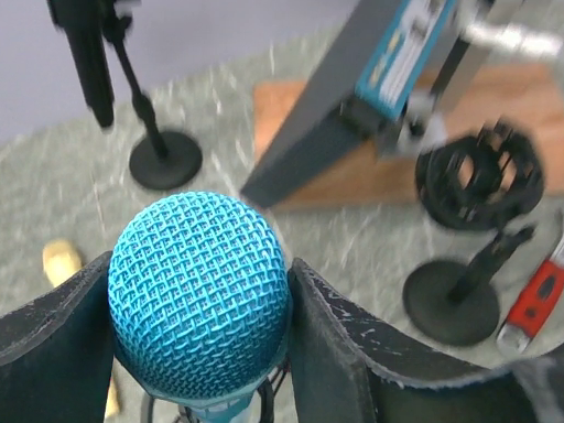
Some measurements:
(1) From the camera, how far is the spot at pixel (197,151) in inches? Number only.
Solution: 27.4
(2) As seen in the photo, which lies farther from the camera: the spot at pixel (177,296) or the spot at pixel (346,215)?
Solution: spot at pixel (346,215)
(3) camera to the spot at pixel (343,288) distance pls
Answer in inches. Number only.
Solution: 24.1
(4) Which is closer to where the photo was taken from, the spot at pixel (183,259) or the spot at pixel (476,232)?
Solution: spot at pixel (183,259)
